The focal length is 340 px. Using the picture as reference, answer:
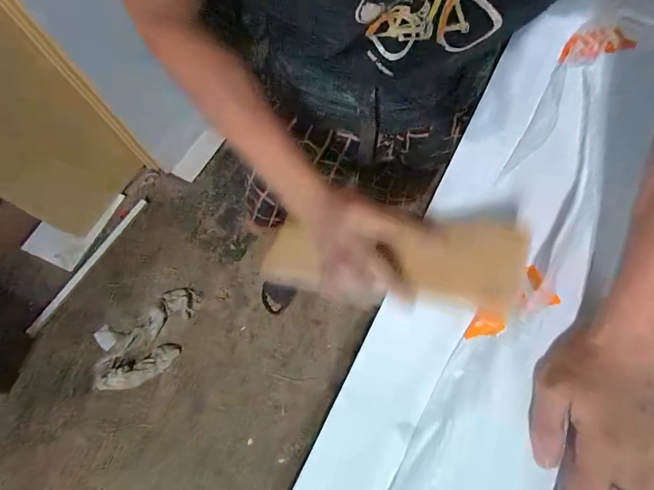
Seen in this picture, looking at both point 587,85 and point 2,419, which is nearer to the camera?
point 587,85

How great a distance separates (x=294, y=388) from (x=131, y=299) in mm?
746

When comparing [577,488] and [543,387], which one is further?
[543,387]

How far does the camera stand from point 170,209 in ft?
4.603

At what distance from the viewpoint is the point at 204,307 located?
1.240 m

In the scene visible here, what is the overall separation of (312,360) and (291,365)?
0.248 ft

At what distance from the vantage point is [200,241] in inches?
50.76

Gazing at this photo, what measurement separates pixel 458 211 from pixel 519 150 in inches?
4.39

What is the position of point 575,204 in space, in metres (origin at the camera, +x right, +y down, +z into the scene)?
(0.270, -0.044, 0.373)

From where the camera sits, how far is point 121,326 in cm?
128.0

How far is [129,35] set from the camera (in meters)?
1.253

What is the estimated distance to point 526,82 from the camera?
17.08 inches

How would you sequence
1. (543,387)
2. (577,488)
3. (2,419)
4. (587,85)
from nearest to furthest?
(577,488), (543,387), (587,85), (2,419)

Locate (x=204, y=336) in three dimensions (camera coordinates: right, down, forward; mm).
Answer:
(-431, 324, 1188)

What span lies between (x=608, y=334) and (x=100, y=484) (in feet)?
4.476

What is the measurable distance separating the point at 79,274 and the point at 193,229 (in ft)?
1.446

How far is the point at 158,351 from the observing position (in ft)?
3.711

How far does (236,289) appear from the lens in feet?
4.156

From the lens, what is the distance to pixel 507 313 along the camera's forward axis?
0.307m

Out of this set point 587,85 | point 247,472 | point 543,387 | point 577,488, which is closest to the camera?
point 577,488

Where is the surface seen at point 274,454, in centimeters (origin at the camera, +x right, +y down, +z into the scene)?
(-16.5, 64.8, 104.8)

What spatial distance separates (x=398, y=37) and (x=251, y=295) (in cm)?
105.8
